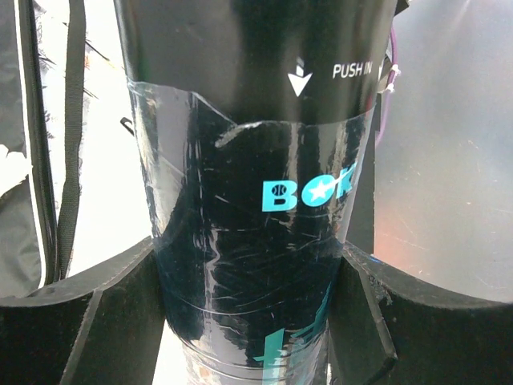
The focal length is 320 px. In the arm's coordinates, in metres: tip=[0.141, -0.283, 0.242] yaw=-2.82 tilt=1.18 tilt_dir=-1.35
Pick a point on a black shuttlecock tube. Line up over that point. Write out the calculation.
Black shuttlecock tube: pixel (253, 91)
Where the gripper would land: (247, 233)
Gap right in the picture ≈ -0.020 m
Gap up in the picture ≈ 0.009 m
Picture right, in the arm's axes = (cos(yaw), sin(yaw)) = (cos(-2.82), sin(-2.82)) = (-0.949, -0.316)
Picture up, in the arm's axes = (-sin(yaw), cos(yaw)) = (0.316, -0.949)
Move = gap right × picture right + gap up × picture up = -0.020 × (-0.949, -0.316) + 0.009 × (0.316, -0.949) = (0.022, -0.002) m
Goal = tip + move = (0.141, -0.283) + (0.022, -0.002) = (0.163, -0.285) m
Length of the move = √(0.022² + (-0.002)²) = 0.022 m
Lined up already (within 0.02 m)? 0.022 ≥ 0.02, so no
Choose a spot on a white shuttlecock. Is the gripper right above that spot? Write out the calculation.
White shuttlecock: pixel (14, 166)
Where the gripper would land: (247, 233)
Gap right in the picture ≈ -0.192 m
Gap up in the picture ≈ 0.087 m
Picture right, in the arm's axes = (cos(yaw), sin(yaw)) = (cos(-2.82), sin(-2.82)) = (-0.949, -0.316)
Picture up, in the arm's axes = (-sin(yaw), cos(yaw)) = (0.316, -0.949)
Move = gap right × picture right + gap up × picture up = -0.192 × (-0.949, -0.316) + 0.087 × (0.316, -0.949) = (0.210, -0.022) m
Goal = tip + move = (0.141, -0.283) + (0.210, -0.022) = (0.351, -0.305) m
Length of the move = √(0.210² + (-0.022)²) = 0.211 m
Lined up (within 0.02 m)? 0.211 ≥ 0.02, so no
